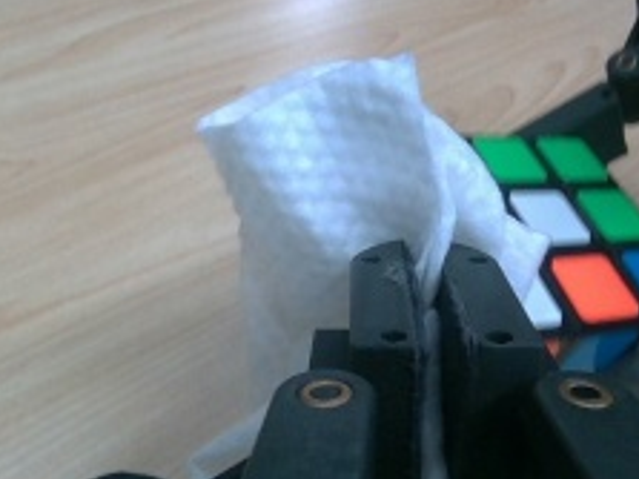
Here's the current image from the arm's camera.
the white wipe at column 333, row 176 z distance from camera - 9.7 centimetres
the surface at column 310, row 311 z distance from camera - 10.4 centimetres
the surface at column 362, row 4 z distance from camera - 34.3 centimetres
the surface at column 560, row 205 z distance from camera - 13.1 centimetres
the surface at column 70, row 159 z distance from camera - 23.0 centimetres
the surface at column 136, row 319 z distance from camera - 18.7 centimetres
